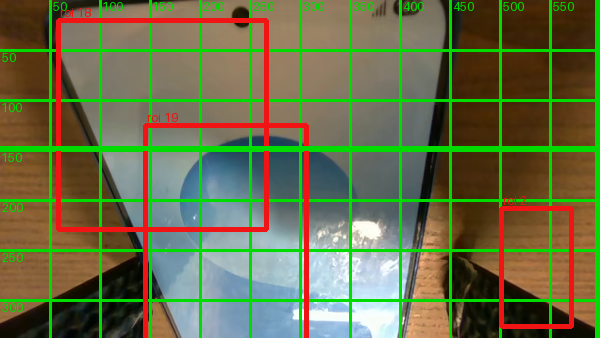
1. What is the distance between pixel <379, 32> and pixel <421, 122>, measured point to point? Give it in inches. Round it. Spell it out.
one inch
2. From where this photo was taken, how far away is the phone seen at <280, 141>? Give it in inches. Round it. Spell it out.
three inches
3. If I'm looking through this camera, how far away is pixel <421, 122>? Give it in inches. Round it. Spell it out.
three inches
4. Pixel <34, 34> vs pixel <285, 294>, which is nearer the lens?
pixel <34, 34>
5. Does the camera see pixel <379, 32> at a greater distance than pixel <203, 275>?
no
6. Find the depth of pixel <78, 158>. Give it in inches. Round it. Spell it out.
three inches
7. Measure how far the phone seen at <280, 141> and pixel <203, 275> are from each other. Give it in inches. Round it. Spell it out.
two inches
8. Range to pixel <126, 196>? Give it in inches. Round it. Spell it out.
three inches
